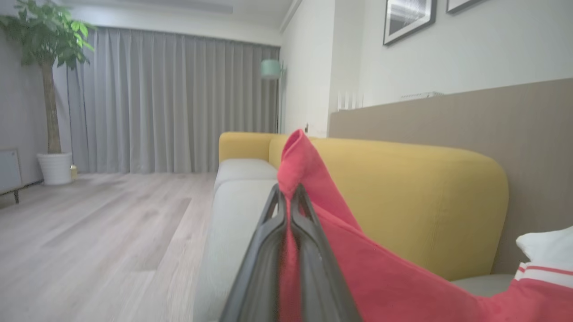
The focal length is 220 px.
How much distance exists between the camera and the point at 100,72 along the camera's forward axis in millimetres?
3007

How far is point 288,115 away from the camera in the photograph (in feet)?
10.209

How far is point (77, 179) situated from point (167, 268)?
8.974 ft

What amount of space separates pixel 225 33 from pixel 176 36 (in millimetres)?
722

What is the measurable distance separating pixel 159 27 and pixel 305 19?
85.10 inches

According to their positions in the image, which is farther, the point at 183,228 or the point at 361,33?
the point at 361,33

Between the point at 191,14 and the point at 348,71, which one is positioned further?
the point at 191,14

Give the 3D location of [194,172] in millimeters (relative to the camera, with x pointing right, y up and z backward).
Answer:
(-1501, -26, -3576)

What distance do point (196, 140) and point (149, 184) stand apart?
1.066 metres

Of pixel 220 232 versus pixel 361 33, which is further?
pixel 361 33

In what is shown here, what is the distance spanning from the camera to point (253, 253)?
0.068m

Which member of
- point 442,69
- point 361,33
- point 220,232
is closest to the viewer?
point 220,232

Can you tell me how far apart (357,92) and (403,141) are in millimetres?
999

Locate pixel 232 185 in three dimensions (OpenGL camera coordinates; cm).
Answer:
(-34.1, -9.4, -137.1)

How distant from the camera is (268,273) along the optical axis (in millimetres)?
63

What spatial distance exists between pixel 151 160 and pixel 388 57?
11.261ft

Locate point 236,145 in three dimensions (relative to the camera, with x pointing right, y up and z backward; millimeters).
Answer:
(-637, 328, -2791)

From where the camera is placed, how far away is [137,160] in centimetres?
332.5

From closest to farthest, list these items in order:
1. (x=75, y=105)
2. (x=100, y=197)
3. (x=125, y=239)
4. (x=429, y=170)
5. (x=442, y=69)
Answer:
(x=429, y=170) → (x=442, y=69) → (x=125, y=239) → (x=100, y=197) → (x=75, y=105)

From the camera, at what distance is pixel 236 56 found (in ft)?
11.359

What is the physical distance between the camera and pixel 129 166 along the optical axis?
3.307 meters

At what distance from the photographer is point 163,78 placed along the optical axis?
127.26 inches

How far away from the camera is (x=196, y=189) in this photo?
2.573 m
